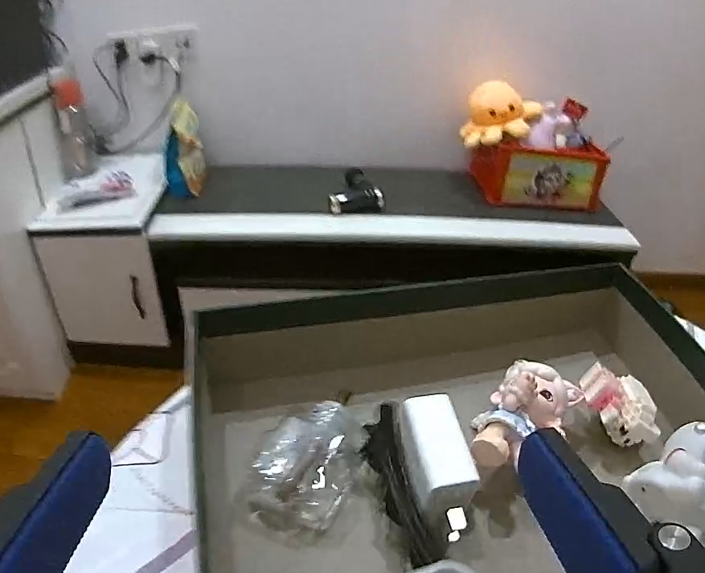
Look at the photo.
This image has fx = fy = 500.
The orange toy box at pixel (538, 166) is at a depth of 114.7 cm.
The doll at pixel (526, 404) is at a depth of 22.8 cm.
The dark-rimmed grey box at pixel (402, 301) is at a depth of 27.7 cm.
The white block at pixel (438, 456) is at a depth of 20.1 cm.
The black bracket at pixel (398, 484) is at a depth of 21.1 cm.
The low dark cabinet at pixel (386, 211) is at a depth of 113.1 cm.
